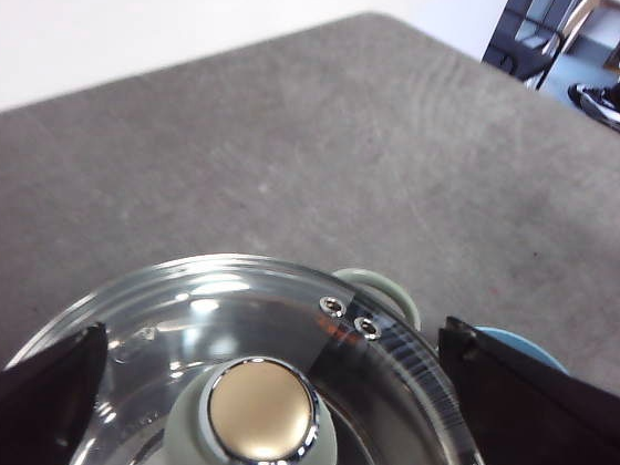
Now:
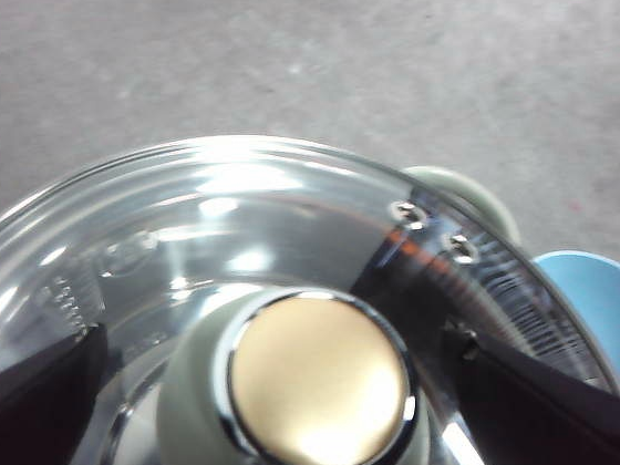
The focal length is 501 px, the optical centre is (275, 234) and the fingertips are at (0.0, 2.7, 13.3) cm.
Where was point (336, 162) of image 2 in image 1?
[285, 269]
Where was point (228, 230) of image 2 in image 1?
[209, 323]
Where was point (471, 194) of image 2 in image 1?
[385, 287]
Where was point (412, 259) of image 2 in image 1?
[336, 338]
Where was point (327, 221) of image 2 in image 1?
[279, 313]
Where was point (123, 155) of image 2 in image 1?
[134, 273]
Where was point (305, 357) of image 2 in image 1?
[252, 396]
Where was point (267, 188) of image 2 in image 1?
[237, 291]
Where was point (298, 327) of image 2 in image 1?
[249, 379]
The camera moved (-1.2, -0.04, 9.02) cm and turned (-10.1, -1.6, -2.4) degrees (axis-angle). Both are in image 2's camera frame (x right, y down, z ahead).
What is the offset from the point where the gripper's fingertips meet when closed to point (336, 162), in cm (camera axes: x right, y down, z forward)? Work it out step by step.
Match in image 1: (285, 269)
Lens distortion: small
Corrected for the turn = (285, 269) rotated by (10.1, 1.6, 2.4) degrees = (299, 181)
Shift in x = 299 - 336 = -37 px
Pixels from centre = 299 - 275 = 24 px
Depth = (focal length * move right - pixels from centre * move ahead) / shift = (501 * (-1.2) - 24 * 9.02) / (-37) = (-601.2 - 216.48) / (-37) = -817.68 / (-37) = 22.1 cm
Right of the camera = (x - centre x) * depth / focal length = (336 - 275) * 22.1 / 501 = 2.7 cm
Down from the camera = (y - centre y) * depth / focal length = (162 - 234) * 22.1 / 501 = -3.2 cm
Offset = (right, down, depth) - fingertips = (2.7, -3.2, 22.1) - (0.0, 2.7, 13.3) = (2.7, -5.9, 8.8) cm
Between the fingers? no
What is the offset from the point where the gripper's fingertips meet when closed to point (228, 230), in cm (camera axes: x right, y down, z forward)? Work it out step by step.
Match in image 1: (209, 323)
Lens distortion: small
Corrected for the turn = (209, 323) rotated by (10.1, 1.6, 2.4) degrees = (222, 231)
Shift in x = 222 - 228 = -6 px, too small to triangulate
Depth: about 22.7 cm
Right of the camera = (x - centre x) * depth / focal length = (228 - 275) * 22.7 / 501 = -2.1 cm
Down from the camera = (y - centre y) * depth / focal length = (230 - 234) * 22.7 / 501 = -0.2 cm
Offset = (right, down, depth) - fingertips = (-2.1, -0.2, 22.7) - (0.0, 2.7, 13.3) = (-2.1, -2.9, 9.4) cm
Between the fingers? no
